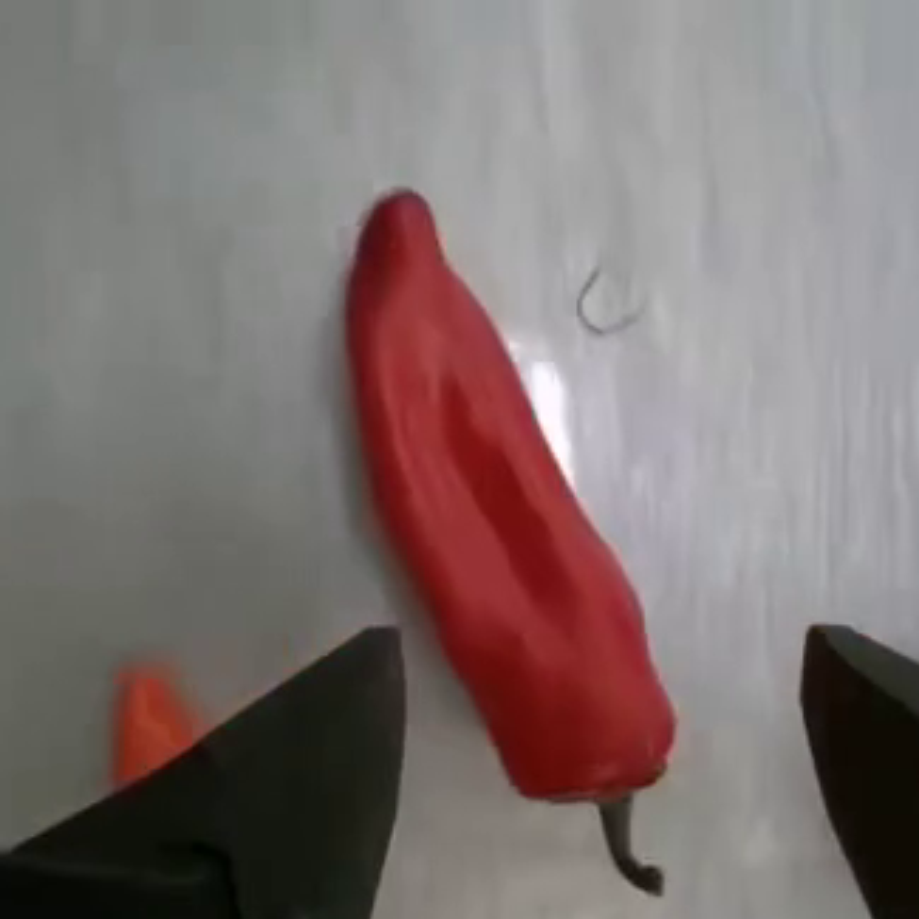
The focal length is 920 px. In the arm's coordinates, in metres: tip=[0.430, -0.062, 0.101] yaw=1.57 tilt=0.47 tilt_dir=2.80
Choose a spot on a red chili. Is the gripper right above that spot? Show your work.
Red chili: at (524, 589)
Spot straight below the gripper: (504, 634)
Gap right in the image ≈ 0.005 m
Gap up in the image ≈ 0.009 m
Image right, in the arm's axes = (cos(yaw), sin(yaw)) = (cos(1.57), sin(1.57)) = (0.001, 1.000)
Image up, in the arm's axes = (-sin(yaw), cos(yaw)) = (-1.000, 0.001)
Move = gap right × image right + gap up × image up = 0.005 × (0.001, 1.000) + 0.009 × (-1.000, 0.001) = (-0.009, 0.005) m
Goal = tip + move = (0.430, -0.062) + (-0.009, 0.005) = (0.421, -0.057) m
Length of the move = √((-0.009)² + 0.005²) = 0.010 m
Lined up (within 0.02 m)? 0.010 < 0.02, so yes
